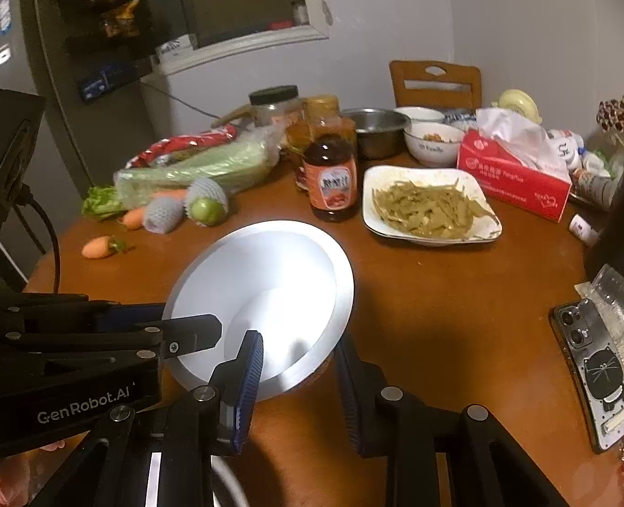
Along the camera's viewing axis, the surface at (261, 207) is 0.41 m out.
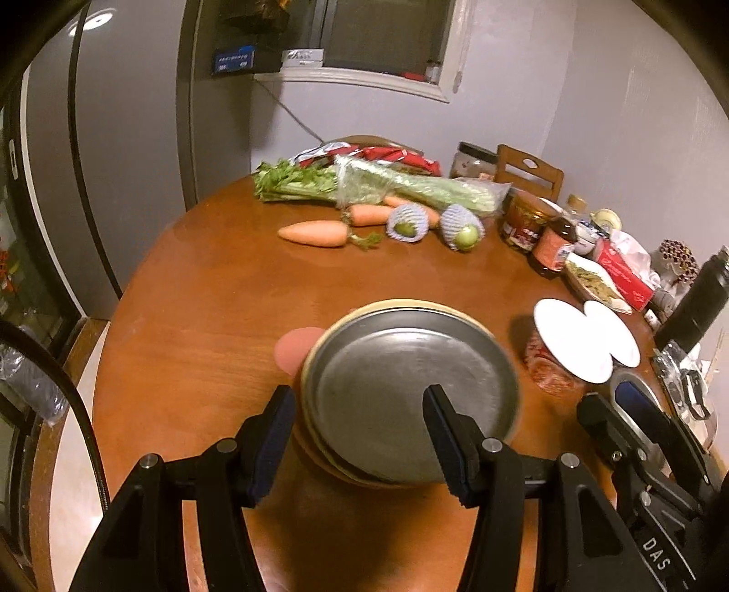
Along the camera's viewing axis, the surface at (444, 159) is 1.23 m out.
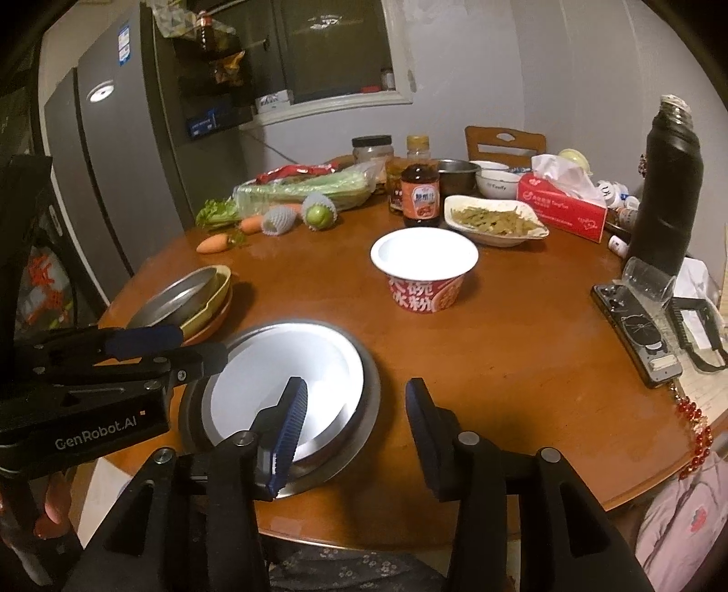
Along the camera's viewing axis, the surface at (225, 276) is 0.30 m out.
